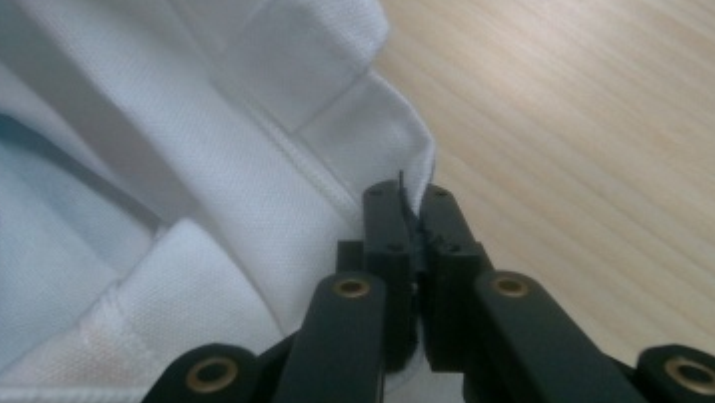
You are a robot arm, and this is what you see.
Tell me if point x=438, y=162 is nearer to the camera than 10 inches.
yep
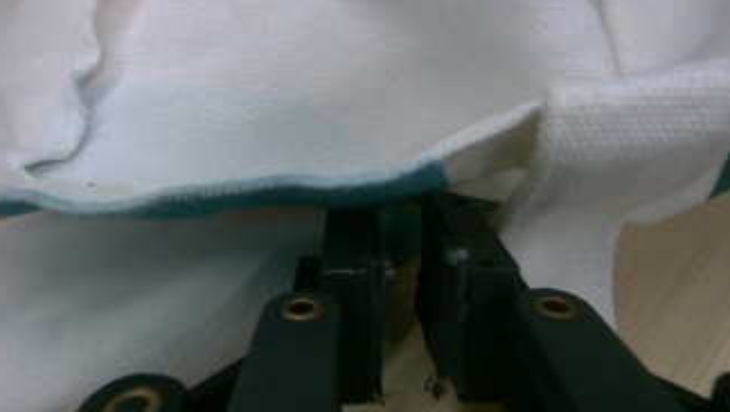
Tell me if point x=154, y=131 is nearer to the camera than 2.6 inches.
nope
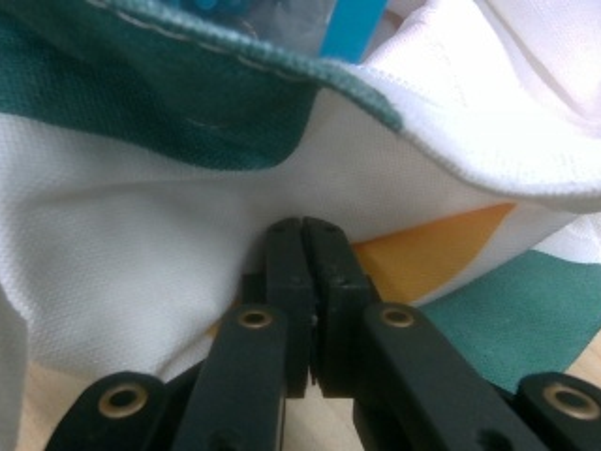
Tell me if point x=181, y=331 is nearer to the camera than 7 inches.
yep
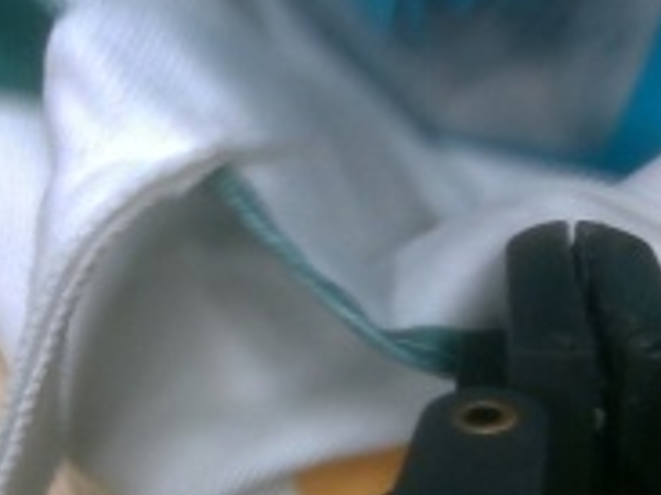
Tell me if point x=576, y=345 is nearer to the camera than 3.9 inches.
yep
